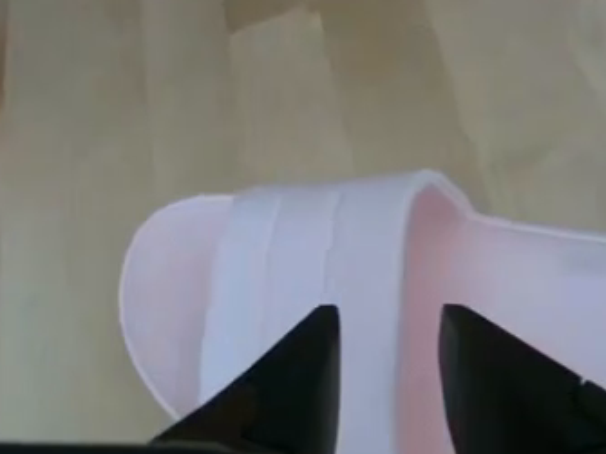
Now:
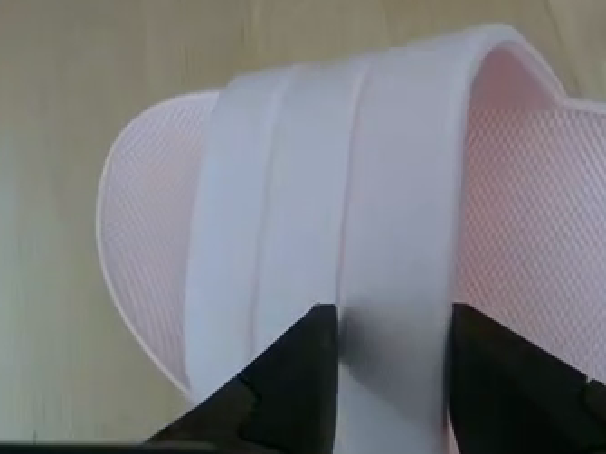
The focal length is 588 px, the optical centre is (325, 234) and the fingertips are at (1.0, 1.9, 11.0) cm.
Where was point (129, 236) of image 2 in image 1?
[149, 301]
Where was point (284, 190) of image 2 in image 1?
[282, 273]
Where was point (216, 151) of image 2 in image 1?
[231, 242]
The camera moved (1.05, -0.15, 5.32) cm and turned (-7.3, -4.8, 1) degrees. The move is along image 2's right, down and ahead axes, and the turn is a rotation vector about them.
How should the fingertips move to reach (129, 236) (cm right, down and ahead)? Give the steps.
Same point in image 1: (149, 301)
Lens distortion: small
With the camera's turn undone = (149, 301) rotated by (7.3, 4.8, -1) degrees = (203, 228)
Shift in x = 203 − 129 = 74 px
Pixels from centre = 203 − 325 = -122 px
Depth = (focal length × move right − pixels from centre × move ahead) ÷ shift = (588 × 1.05 − (-122) × 5.32) ÷ 74 = (617.4 − (-649.04)) ÷ 74 = 1266.44 ÷ 74 = 17.1 cm
Right of the camera = (x − centre x) × depth ÷ focal length = (129 − 325) × 17.1 ÷ 588 = -5.7 cm
Down from the camera = (y − centre y) × depth ÷ focal length = (236 − 234) × 17.1 ÷ 588 = 0.1 cm
From the fingertips = (right, down, depth) − fingertips = (-5.7, 0.1, 17.1) − (1.0, 1.9, 11.0) = (-6.7, -1.8, 6.1) cm
Would closing now pinch that exact spot? no
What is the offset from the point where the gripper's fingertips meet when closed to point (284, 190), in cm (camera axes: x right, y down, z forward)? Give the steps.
Same point in image 1: (282, 273)
Lens distortion: small
With the camera's turn undone = (282, 273) rotated by (7.3, 4.8, -1) degrees = (331, 198)
Shift in x = 331 − 284 = 47 px
Pixels from centre = 331 − 325 = 6 px
Depth = (focal length × move right − pixels from centre × move ahead) ÷ shift = (588 × 1.05 − 6 × 5.32) ÷ 47 = (617.4 − 31.92) ÷ 47 = 585.48 ÷ 47 = 12.5 cm
Right of the camera = (x − centre x) × depth ÷ focal length = (284 − 325) × 12.5 ÷ 588 = -0.9 cm
Down from the camera = (y − centre y) × depth ÷ focal length = (190 − 234) × 12.5 ÷ 588 = -0.9 cm
From the fingertips = (right, down, depth) − fingertips = (-0.9, -0.9, 12.5) − (1.0, 1.9, 11.0) = (-1.9, -2.8, 1.5) cm
Would closing now pinch that exact spot? no
